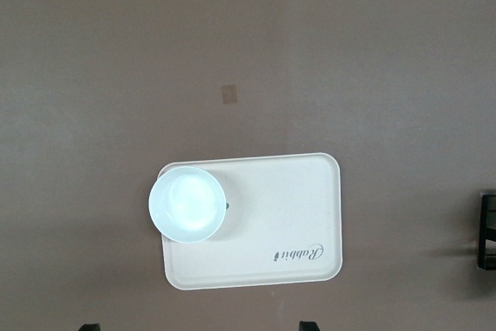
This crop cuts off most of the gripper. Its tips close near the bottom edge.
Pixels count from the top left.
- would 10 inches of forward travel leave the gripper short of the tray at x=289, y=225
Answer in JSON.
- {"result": true}
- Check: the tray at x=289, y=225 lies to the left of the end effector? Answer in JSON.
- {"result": false}
